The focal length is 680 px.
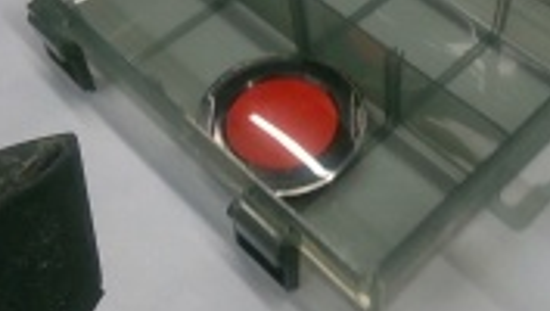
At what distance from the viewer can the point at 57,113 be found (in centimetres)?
27.7

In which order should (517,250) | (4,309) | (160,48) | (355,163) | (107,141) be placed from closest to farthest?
1. (4,309)
2. (517,250)
3. (355,163)
4. (107,141)
5. (160,48)

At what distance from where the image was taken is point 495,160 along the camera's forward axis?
195 mm

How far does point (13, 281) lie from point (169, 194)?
0.580ft

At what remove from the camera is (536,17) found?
0.247m

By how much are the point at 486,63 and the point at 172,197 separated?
131 millimetres

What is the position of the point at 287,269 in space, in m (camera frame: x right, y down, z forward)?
(0.005, 0.034, 0.206)

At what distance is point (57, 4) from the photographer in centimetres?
25.2

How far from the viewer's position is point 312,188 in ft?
0.766

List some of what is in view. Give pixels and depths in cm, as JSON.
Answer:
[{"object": "box", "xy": [346, 29], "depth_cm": 23.5}, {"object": "disc", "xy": [284, 129], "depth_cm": 24.7}]

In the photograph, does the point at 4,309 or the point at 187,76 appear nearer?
the point at 4,309

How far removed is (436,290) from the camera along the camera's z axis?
8.47 inches

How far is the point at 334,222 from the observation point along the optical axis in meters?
0.233

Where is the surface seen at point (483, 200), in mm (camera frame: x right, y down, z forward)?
(74, 16, 231)

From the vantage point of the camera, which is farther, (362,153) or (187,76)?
(187,76)

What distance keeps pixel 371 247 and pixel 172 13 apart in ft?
0.453

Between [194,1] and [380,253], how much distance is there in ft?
0.469

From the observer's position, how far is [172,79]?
279mm
